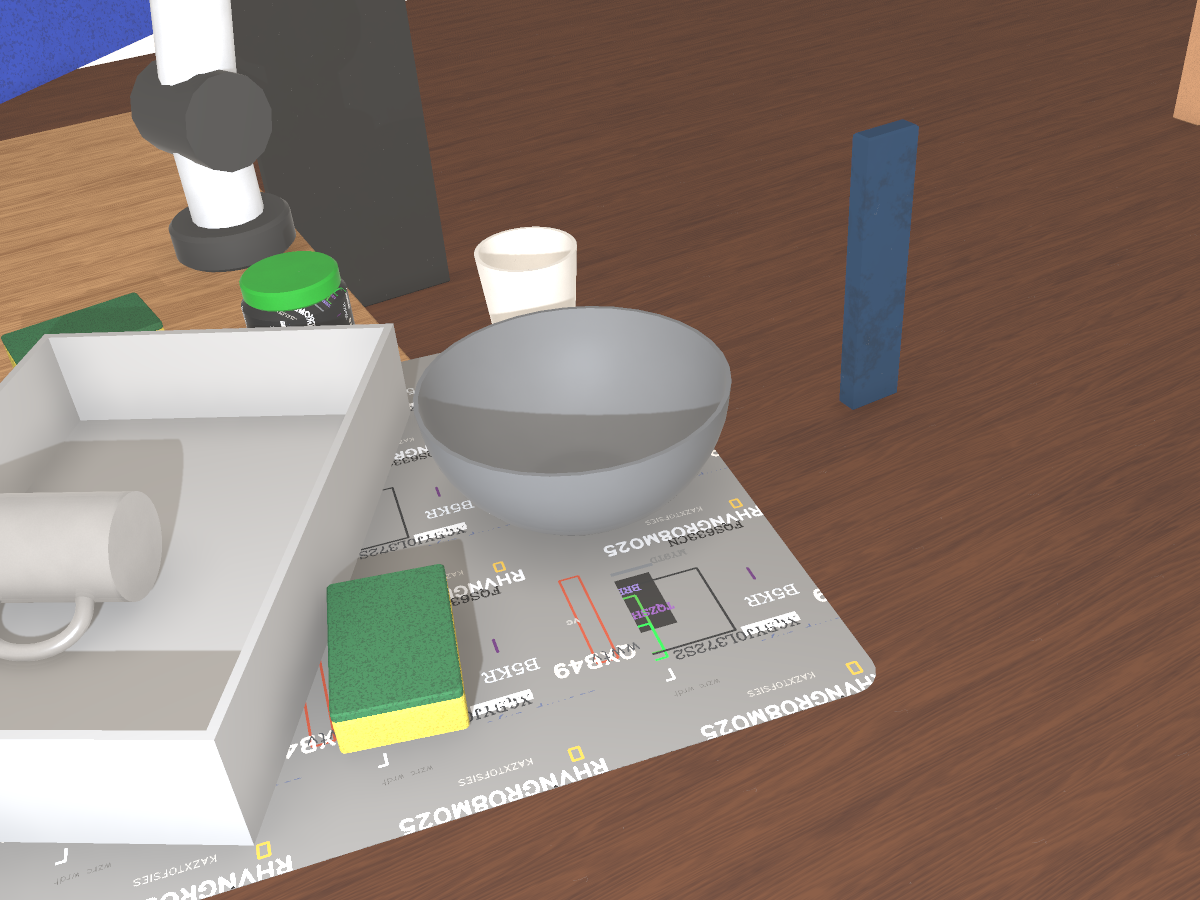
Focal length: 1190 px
Q1. Camera distance of point (x=206, y=791)? Use centimeters. Roughly is fine. Answer in JSON.
A1. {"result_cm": 55}

Q2. What is the depth separation between the sponge at (x=393, y=659) and point (x=179, y=358), the farther of the two? Use centimeters. Roughly is fine. Answer in JSON.
A2. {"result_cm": 24}

Q3. what is distance of the bowl at (x=574, y=416) to the camera
Use centimeters. Roughly is fine. Answer in JSON.
A3. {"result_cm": 83}

Q4. distance from camera to point (x=873, y=276)? Use centimeters. Roughly is fine. Answer in JSON.
A4. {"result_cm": 218}

Q5. From where this photo was taken, how far away is point (x=342, y=206)? Use centimeters. Roughly is fine. Answer in JSON.
A5. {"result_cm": 269}

